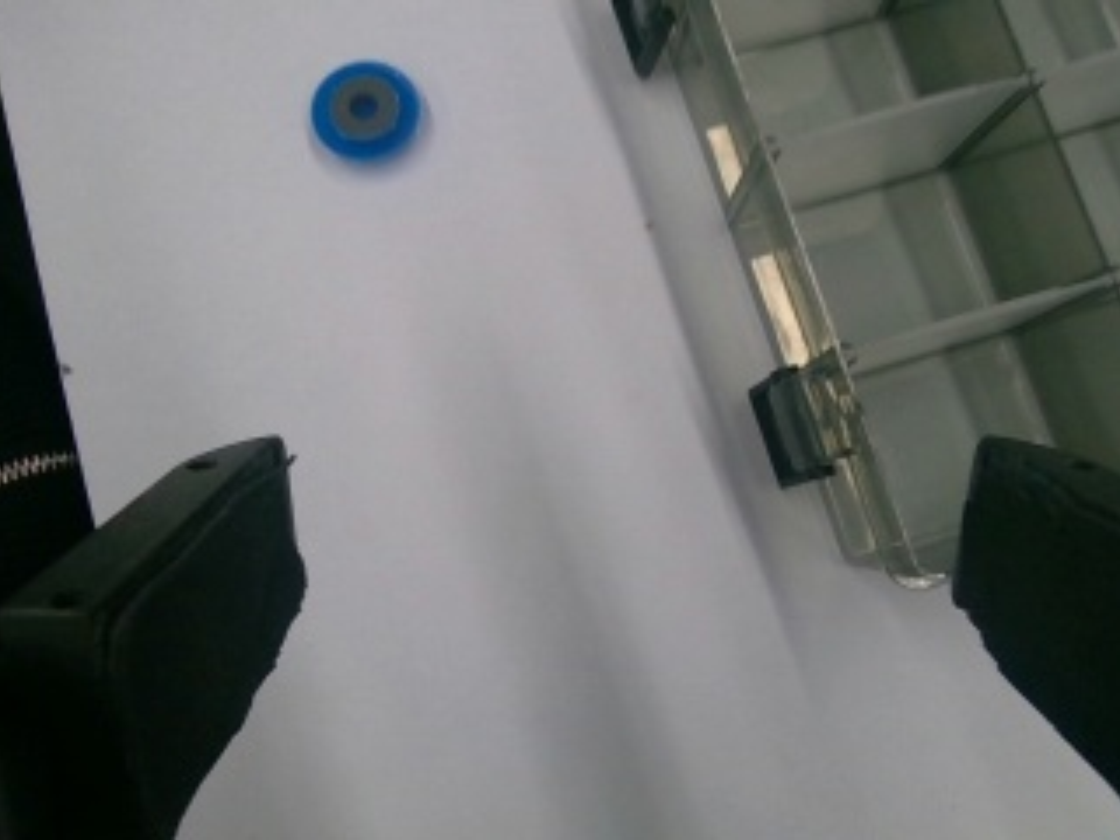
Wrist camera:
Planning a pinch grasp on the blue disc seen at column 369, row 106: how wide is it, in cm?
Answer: 3 centimeters
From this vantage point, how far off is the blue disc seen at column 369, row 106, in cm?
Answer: 20 centimeters
